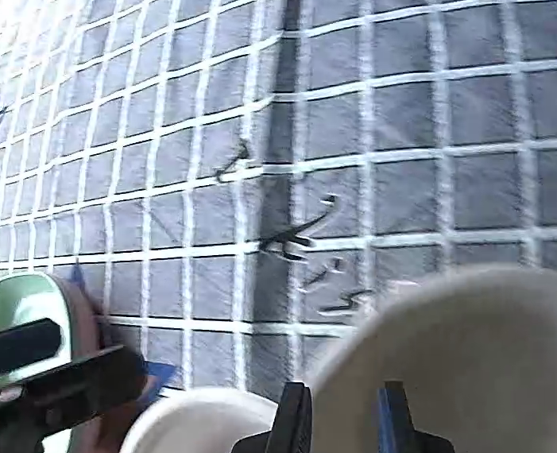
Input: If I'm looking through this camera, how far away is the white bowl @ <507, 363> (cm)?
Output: Approximately 13.4 centimetres.
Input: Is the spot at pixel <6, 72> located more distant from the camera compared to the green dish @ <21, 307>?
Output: Yes
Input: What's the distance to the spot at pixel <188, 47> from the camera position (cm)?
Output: About 34.3 centimetres.
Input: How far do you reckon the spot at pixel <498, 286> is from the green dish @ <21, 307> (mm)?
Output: I get 377 millimetres.
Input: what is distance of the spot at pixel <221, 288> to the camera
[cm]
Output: It's 29.0 centimetres away.
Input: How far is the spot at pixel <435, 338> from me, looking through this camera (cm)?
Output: The camera is 13.7 centimetres from the spot at pixel <435, 338>.
